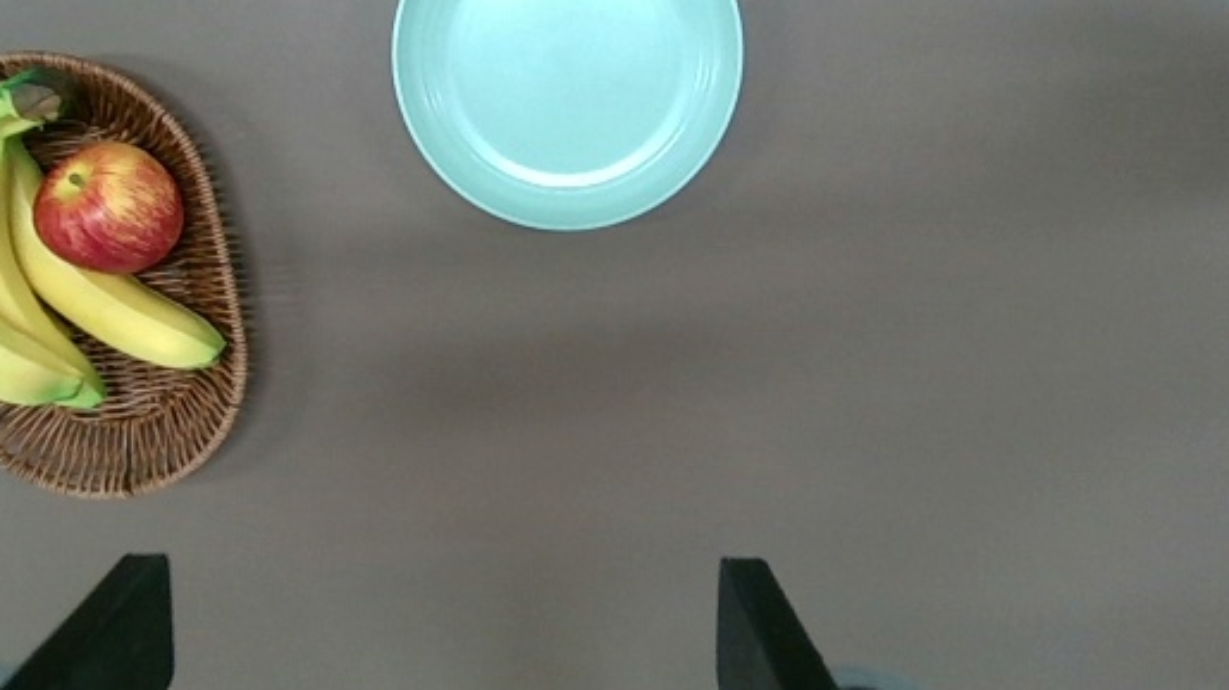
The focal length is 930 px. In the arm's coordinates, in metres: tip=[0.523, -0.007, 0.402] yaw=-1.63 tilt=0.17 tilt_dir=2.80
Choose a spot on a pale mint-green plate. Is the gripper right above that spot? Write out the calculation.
Pale mint-green plate: at (571, 27)
Where the gripper would land: (519, 166)
Offset right in the image ≈ 0.031 m
Offset up in the image ≈ 0.080 m
Image right, in the arm's axes = (cos(yaw), sin(yaw)) = (cos(-1.63), sin(-1.63)) = (-0.059, -0.998)
Image up, in the arm's axes = (-sin(yaw), cos(yaw)) = (0.998, -0.059)
Move = offset right × image right + offset up × image up = 0.031 × (-0.059, -0.998) + 0.080 × (0.998, -0.059) = (0.078, -0.036) m
Goal = tip + move = (0.523, -0.007) + (0.078, -0.036) = (0.601, -0.043) m
Distance to move = √(0.078² + (-0.036)²) = 0.086 m
Lined up (within 0.02 m)? 0.086 ≥ 0.02, so no
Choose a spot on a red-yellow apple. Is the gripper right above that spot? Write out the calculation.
Red-yellow apple: at (108, 211)
Where the gripper would land: (519, 166)
Offset right in the image ≈ -0.220 m
Offset up in the image ≈ -0.010 m
Image right, in the arm's axes = (cos(yaw), sin(yaw)) = (cos(-1.63), sin(-1.63)) = (-0.059, -0.998)
Image up, in the arm's axes = (-sin(yaw), cos(yaw)) = (0.998, -0.059)
Move = offset right × image right + offset up × image up = -0.220 × (-0.059, -0.998) + (-0.010) × (0.998, -0.059) = (0.003, 0.220) m
Goal = tip + move = (0.523, -0.007) + (0.003, 0.220) = (0.526, 0.213) m
Distance to move = √(0.003² + 0.220²) = 0.220 m
Lined up (within 0.02 m)? 0.220 ≥ 0.02, so no
